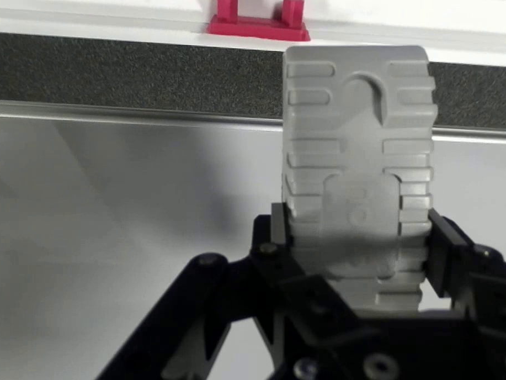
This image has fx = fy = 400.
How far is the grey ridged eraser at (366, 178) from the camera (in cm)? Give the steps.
Real size ≈ 5.4 cm
Opposite edges: (282, 177), (431, 179)
Apparent size = sqrt((431 - 282)^2 + (179 - 177)^2) = 149 px
Distance from the camera = focal length * real size / apparent size = 400 * 5.4 / 149 = 14.5 cm
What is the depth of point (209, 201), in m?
0.470
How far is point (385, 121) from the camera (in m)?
0.142
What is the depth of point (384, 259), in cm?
14.9
